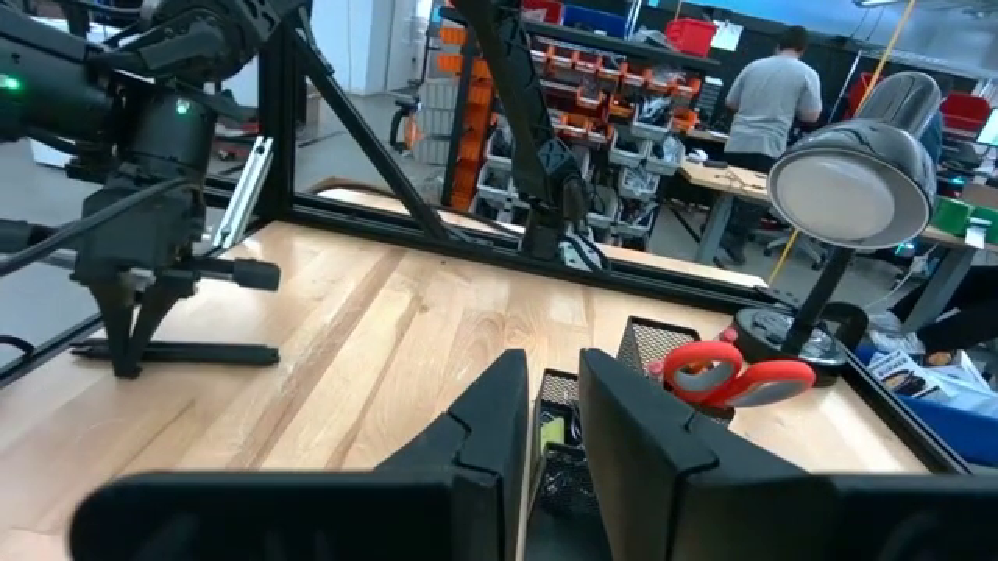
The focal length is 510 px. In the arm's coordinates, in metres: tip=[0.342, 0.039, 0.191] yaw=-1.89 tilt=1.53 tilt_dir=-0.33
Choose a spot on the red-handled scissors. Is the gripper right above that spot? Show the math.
Red-handled scissors: pixel (719, 387)
Spot straight below the gripper: below the picture
Offset right in the picture ≈ 0.119 m
Offset up in the picture ≈ 0.130 m
Picture right, in the arm's axes = (cos(yaw), sin(yaw)) = (cos(-1.89), sin(-1.89)) = (-0.314, -0.949)
Picture up, in the arm's axes = (-sin(yaw), cos(yaw)) = (0.949, -0.314)
Move = offset right × picture right + offset up × picture up = 0.119 × (-0.314, -0.949) + 0.130 × (0.949, -0.314) = (0.086, -0.154) m
New position = tip + move = (0.342, 0.039) + (0.086, -0.154) = (0.428, -0.115) m
Distance to move = √(0.086² + (-0.154)²) = 0.176 m
Lined up (within 0.02 m)? 0.176 ≥ 0.02, so no
